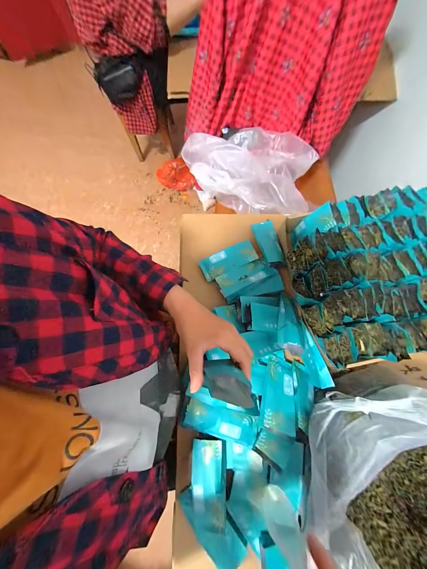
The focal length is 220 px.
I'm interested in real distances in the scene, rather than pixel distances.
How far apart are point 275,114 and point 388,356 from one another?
0.799 m

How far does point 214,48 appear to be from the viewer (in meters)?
0.608

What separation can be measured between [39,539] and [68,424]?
8.2 cm

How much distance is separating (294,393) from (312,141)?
786mm

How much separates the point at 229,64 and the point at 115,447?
926 mm

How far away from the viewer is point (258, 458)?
0.388m

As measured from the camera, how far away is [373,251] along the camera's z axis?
0.401 meters

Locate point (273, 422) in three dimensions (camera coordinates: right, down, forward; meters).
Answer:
(0.100, 0.229, 0.364)

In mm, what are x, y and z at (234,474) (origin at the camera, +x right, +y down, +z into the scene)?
(39, 344, 397)

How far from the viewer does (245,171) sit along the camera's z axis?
58.2cm

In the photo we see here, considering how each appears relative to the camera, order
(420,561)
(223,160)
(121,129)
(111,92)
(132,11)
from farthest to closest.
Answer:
(121,129) > (111,92) > (132,11) > (223,160) > (420,561)

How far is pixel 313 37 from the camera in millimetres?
566

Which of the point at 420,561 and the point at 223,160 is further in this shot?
the point at 223,160

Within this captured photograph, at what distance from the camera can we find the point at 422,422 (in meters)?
0.317

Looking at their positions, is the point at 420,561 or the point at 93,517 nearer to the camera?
the point at 93,517

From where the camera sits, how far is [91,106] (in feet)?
4.242

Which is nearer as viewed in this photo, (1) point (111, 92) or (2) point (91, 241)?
(2) point (91, 241)

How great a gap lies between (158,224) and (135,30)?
0.719m

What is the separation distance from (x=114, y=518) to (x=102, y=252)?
32.6cm

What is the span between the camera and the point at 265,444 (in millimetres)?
367

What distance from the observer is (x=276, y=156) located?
631 mm

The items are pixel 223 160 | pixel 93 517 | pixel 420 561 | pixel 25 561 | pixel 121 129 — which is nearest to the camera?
pixel 25 561

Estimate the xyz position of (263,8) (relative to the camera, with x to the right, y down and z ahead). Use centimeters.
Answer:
(12.4, -68.7, 54.5)
